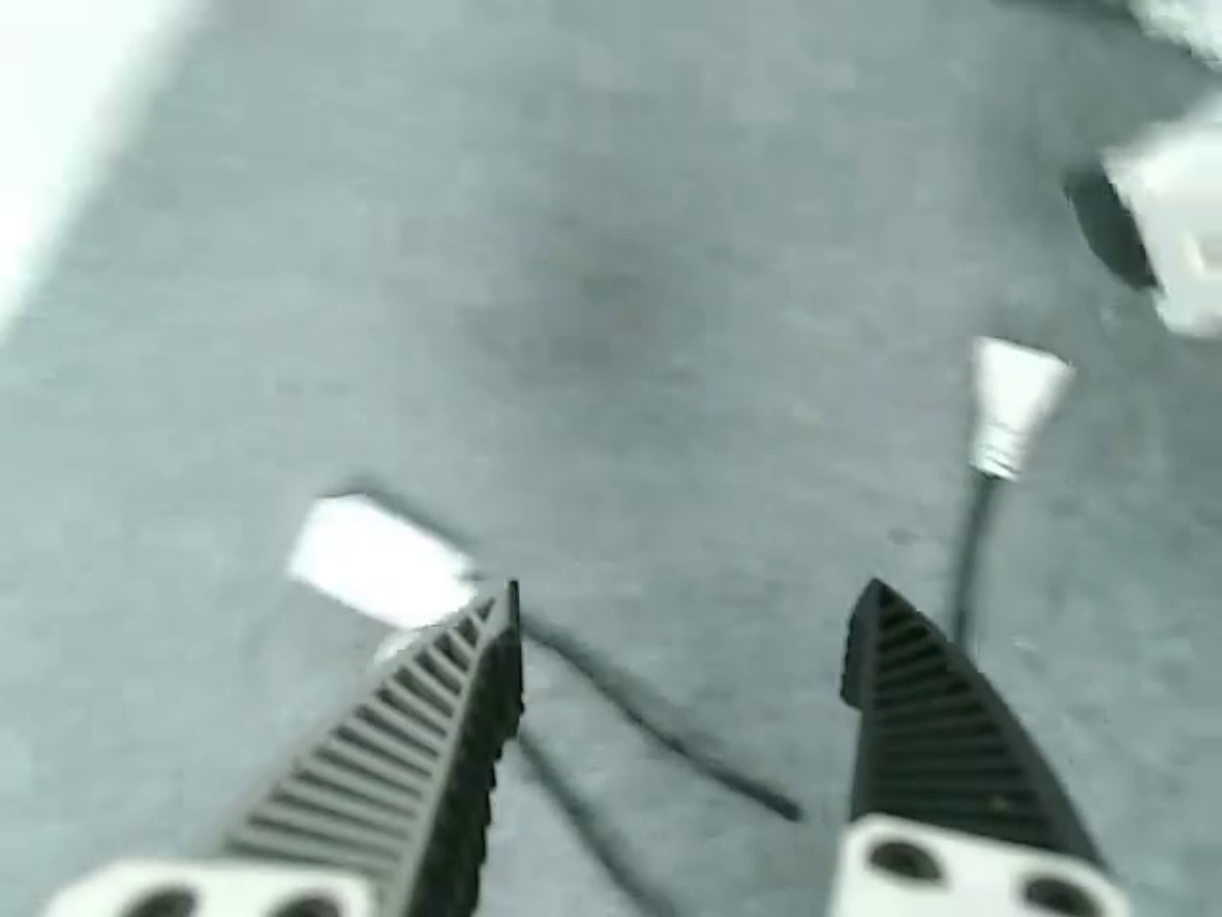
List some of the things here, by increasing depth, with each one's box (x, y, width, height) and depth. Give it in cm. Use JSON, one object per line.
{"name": "black stick", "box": [951, 472, 53, 181], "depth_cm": 27.4}
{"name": "black stick", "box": [521, 613, 283, 208], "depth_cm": 28.5}

